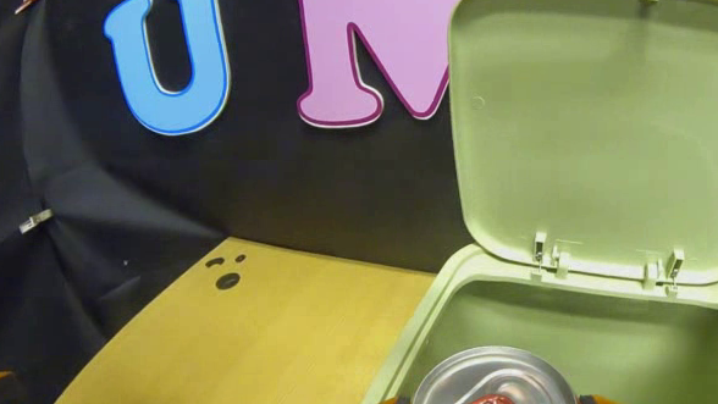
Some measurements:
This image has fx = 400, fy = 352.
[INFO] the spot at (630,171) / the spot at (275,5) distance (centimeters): 40.9
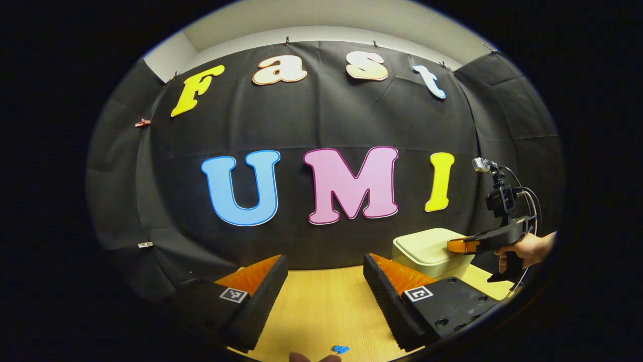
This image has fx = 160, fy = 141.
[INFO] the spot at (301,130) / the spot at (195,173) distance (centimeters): 49.2
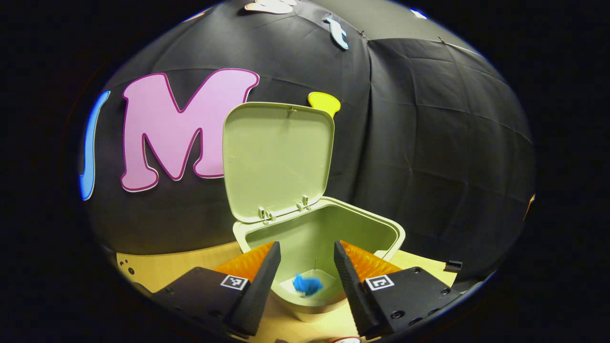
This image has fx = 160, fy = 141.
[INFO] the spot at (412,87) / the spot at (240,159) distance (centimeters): 93.8
